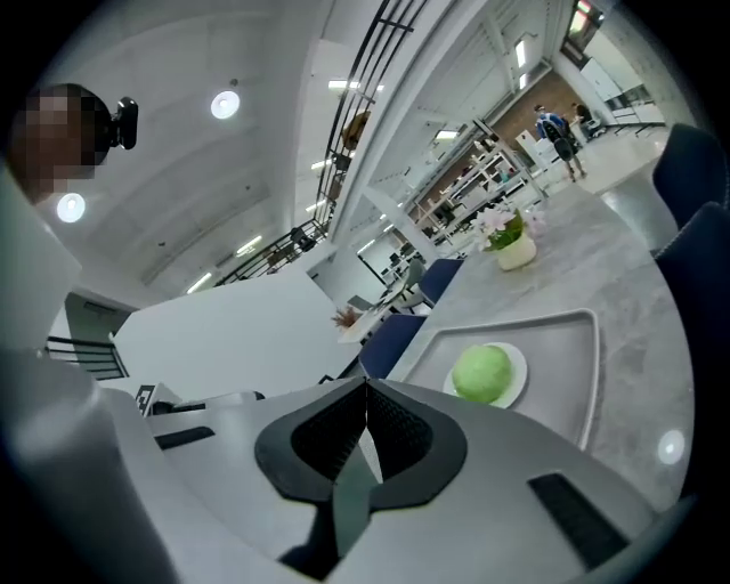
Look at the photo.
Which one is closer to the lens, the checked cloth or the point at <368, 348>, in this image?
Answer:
I don't see any checked cloth in this image.
I need to know if the round green vegetable is closer than 40 centimetres to the camera. (Y/N)
Answer:
Y
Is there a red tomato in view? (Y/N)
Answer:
N
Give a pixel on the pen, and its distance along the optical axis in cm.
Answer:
This image doesn't seem to have a pen in it.
